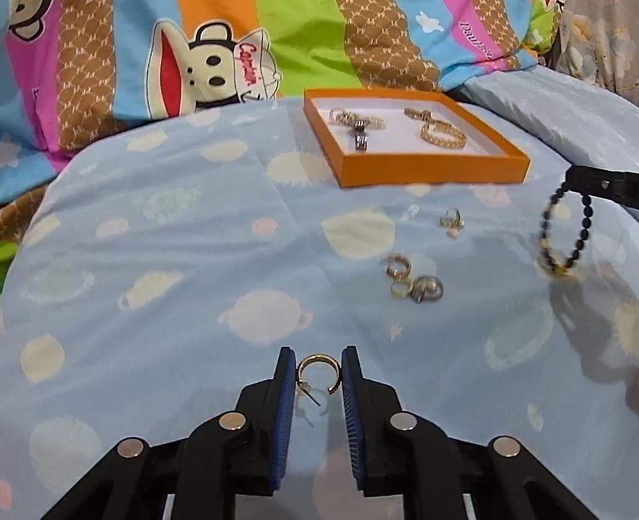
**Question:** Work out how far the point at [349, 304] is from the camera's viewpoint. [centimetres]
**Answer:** 19.6cm

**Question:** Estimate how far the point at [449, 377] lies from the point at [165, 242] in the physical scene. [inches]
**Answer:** 8.1in

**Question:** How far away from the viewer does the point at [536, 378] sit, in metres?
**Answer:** 0.158m

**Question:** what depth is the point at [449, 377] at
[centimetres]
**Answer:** 16.2cm

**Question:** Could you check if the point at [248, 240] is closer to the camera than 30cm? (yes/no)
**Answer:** Yes

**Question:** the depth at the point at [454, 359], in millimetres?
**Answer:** 170mm

